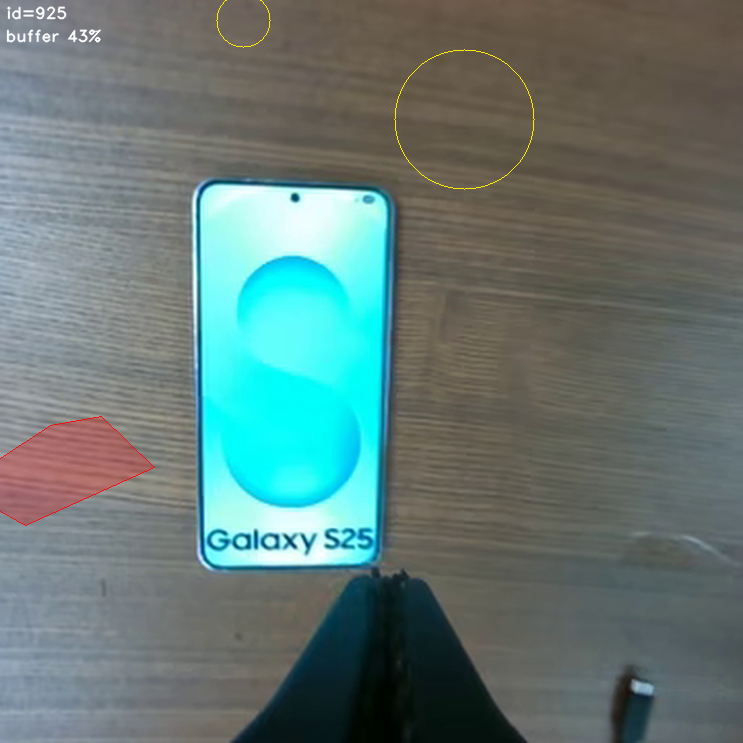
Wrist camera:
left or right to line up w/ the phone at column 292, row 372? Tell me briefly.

Left, judging by the image.

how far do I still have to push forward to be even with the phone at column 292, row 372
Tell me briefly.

15.1 cm along the approach axis.

